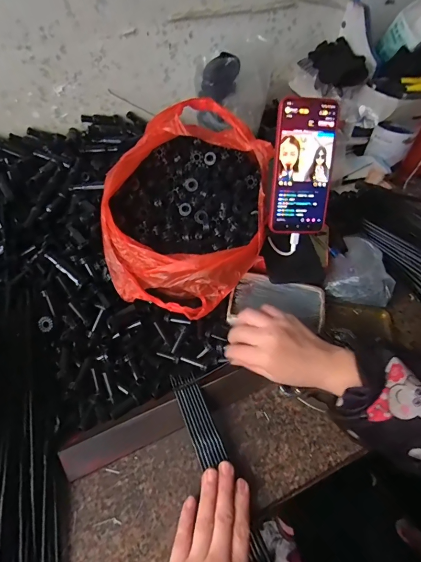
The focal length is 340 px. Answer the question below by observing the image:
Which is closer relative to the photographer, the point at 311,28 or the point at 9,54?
the point at 9,54

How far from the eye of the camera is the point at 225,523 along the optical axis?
1.063ft

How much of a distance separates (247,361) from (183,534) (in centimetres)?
17.4

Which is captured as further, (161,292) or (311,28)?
(311,28)

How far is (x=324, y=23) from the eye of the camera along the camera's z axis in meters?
0.730

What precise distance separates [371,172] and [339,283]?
0.356 metres

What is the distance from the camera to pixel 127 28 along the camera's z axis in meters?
0.571

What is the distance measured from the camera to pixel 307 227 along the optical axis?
0.464m

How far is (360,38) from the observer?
2.265ft

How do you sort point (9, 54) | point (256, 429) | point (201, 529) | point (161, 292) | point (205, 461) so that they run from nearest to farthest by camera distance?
point (201, 529), point (205, 461), point (256, 429), point (161, 292), point (9, 54)

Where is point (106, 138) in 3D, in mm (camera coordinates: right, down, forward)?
(-190, -260, 630)

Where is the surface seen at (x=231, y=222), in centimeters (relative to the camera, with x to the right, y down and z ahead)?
(2.9, -8.2, 47.7)

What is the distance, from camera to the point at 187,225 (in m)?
0.482

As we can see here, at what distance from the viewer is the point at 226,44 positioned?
64.2cm

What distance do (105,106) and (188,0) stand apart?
0.224 metres

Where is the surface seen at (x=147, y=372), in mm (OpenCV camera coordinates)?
(-77, 111, 422)

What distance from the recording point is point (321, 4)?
682 mm

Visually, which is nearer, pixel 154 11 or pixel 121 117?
pixel 154 11

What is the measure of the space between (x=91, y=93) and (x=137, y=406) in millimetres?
542

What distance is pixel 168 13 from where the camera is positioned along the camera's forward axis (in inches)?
22.66

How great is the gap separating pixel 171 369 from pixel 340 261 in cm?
29.1

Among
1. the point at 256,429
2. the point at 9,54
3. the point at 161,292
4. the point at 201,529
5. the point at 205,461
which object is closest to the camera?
the point at 201,529

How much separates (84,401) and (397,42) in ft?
2.924
